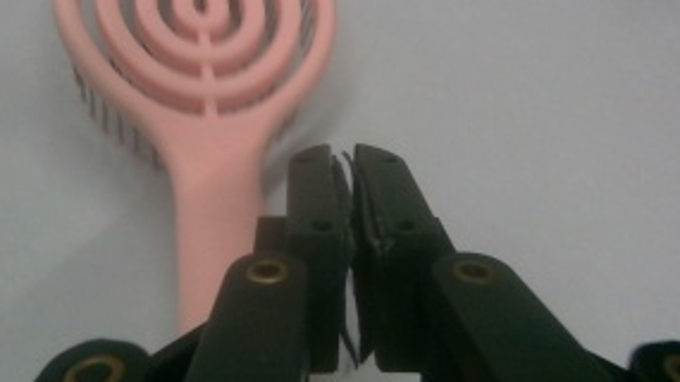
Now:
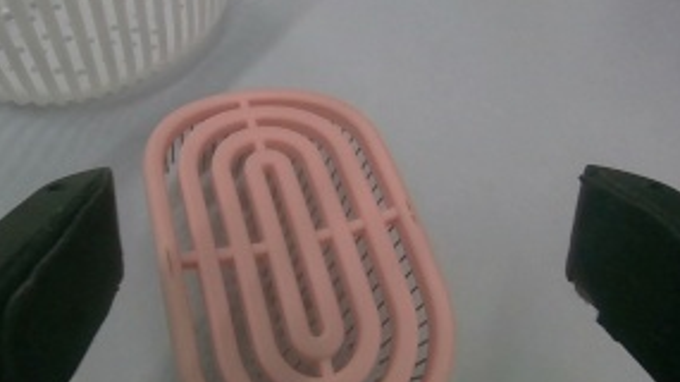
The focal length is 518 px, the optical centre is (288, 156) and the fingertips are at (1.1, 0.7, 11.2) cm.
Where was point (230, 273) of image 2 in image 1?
out of view
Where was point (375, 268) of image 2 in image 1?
out of view
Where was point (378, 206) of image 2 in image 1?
out of view
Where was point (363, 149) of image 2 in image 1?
out of view
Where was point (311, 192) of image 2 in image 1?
out of view
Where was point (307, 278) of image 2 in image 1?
out of view
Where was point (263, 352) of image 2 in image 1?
[143, 9]
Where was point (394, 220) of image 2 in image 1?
out of view
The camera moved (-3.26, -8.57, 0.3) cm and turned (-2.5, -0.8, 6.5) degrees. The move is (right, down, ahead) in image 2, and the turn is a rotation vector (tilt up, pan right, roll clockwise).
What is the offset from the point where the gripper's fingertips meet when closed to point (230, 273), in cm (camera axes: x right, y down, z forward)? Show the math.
Same point in image 1: out of view, so can't triangulate
Depth ≈ 13.7 cm
Right of the camera = (x − centre x) × depth ÷ focal length = (230 − 288) × 13.7 ÷ 518 = -1.5 cm
Down from the camera = (y − centre y) × depth ÷ focal length = (273 − 156) × 13.7 ÷ 518 = 3.1 cm
Offset = (right, down, depth) − fingertips = (-1.5, 3.1, 13.7) − (1.1, 0.7, 11.2) = (-2.6, 2.4, 2.5) cm
Would the fingertips close on that exact spot? no
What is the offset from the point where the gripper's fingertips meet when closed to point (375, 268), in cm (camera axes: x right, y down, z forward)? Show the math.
Same point in image 1: out of view, so can't triangulate
Depth ≈ 14.2 cm
Right of the camera = (x − centre x) × depth ÷ focal length = (375 − 288) × 14.2 ÷ 518 = 2.4 cm
Down from the camera = (y − centre y) × depth ÷ focal length = (268 − 156) × 14.2 ÷ 518 = 3.1 cm
Offset = (right, down, depth) − fingertips = (2.4, 3.1, 14.2) − (1.1, 0.7, 11.2) = (1.3, 2.4, 3.0) cm
Would the fingertips close on that exact spot? no
